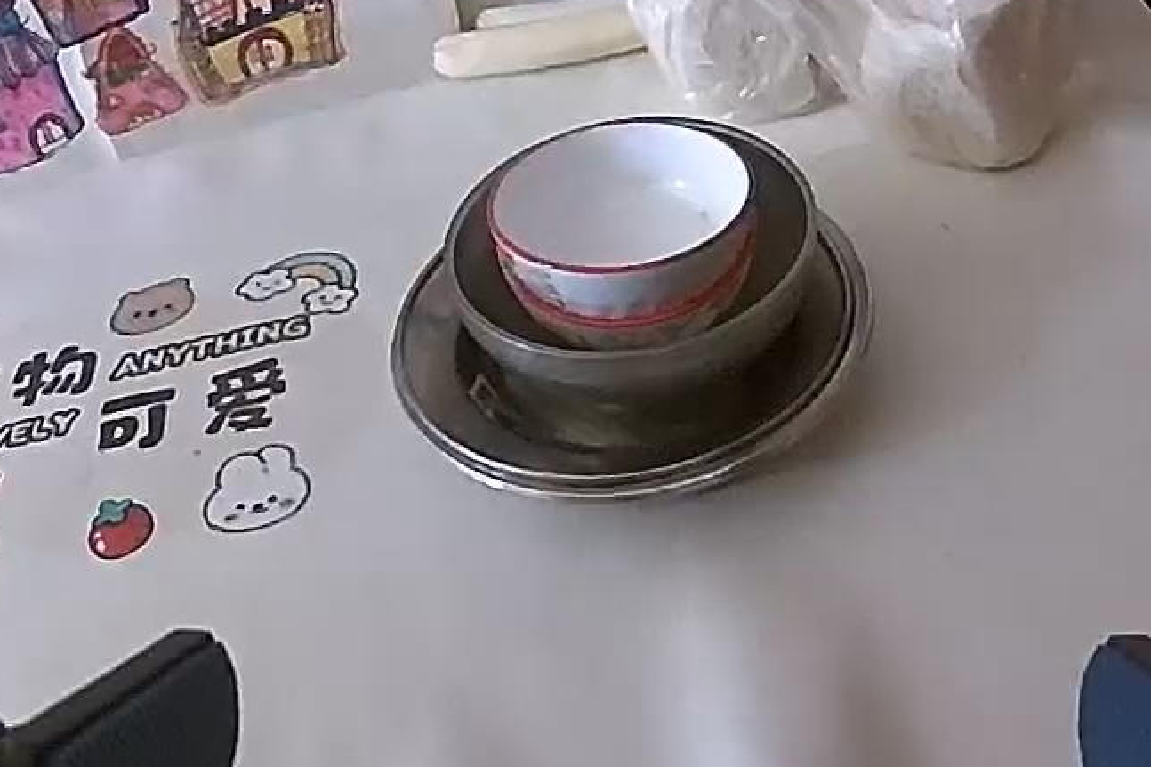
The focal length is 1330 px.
A gripper closing on the smaller red-rimmed bowl at 618,226 needs an opening of about eighty-seven millimetres.
